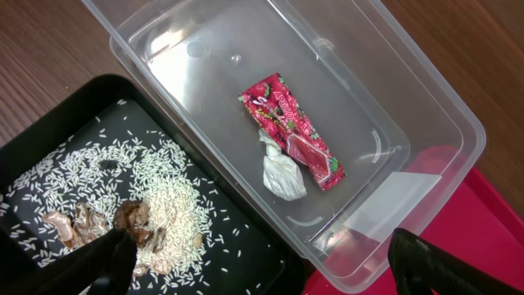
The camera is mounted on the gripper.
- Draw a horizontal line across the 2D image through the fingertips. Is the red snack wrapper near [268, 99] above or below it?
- The red snack wrapper near [268, 99] appears above the fingertips in the 2D image.
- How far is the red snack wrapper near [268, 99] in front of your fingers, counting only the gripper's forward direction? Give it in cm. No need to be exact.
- 20 cm ahead.
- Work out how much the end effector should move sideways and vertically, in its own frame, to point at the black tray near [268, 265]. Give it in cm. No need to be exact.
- You'd move 1 cm right and 16 cm down.
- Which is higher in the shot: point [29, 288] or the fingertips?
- The fingertips are higher in the shot.
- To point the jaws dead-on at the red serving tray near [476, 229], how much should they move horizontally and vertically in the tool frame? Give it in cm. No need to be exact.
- It's 26 cm right and 16 cm down.
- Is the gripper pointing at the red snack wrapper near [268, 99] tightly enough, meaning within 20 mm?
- Yes
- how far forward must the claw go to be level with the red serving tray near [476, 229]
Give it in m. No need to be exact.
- 0.18 m ahead.
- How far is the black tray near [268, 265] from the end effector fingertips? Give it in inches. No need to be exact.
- It measures 8 in.
